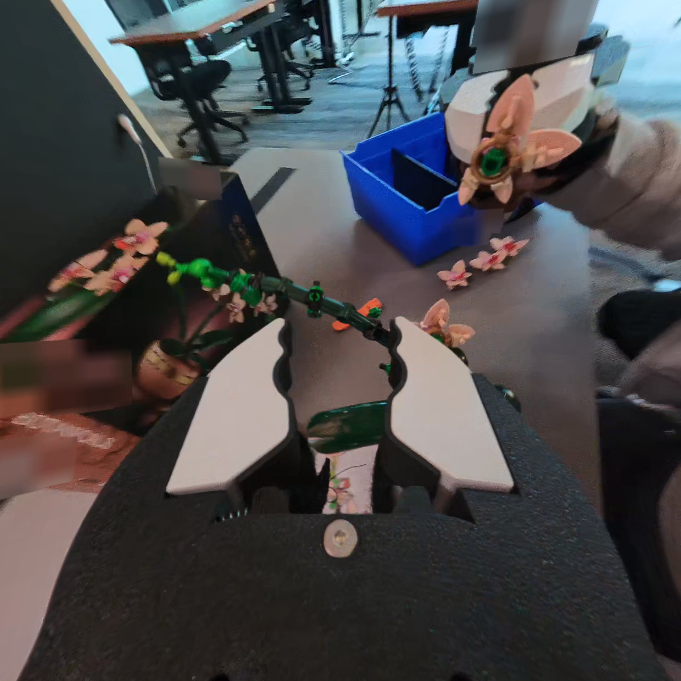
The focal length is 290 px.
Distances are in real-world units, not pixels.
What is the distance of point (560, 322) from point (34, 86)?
0.560 metres

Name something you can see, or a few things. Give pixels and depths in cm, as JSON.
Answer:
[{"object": "orange brick separator", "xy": [370, 305], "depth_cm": 39.3}, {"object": "green lego stem", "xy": [294, 289], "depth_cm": 13.2}, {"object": "dark green leaf", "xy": [346, 424], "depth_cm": 17.6}, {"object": "pale pink flower", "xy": [442, 328], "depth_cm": 16.7}, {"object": "grey table", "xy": [313, 228], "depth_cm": 53.0}, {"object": "blue divided bin", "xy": [405, 206], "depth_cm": 36.0}]

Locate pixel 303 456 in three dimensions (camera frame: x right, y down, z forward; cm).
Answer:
(-3.9, 12.0, 29.5)

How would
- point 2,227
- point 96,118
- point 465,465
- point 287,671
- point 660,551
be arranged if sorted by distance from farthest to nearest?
point 660,551 > point 96,118 > point 2,227 > point 465,465 > point 287,671

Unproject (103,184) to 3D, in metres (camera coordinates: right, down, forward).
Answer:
(-0.227, -0.149, 0.273)

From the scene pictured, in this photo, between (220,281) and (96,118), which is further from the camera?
(96,118)

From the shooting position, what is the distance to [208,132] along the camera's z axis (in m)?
2.162

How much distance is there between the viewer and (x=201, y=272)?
14.2 cm

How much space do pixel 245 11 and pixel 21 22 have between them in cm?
247.4

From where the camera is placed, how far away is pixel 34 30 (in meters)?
0.227

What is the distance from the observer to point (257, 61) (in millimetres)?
3943

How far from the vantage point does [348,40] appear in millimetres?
3597

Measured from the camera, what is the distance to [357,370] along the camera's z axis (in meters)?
0.351

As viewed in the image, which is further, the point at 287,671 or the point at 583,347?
the point at 583,347

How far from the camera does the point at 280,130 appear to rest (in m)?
2.589

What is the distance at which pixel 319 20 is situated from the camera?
3.080 meters

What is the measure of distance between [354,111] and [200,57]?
1900 millimetres

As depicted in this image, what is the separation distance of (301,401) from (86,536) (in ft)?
0.941
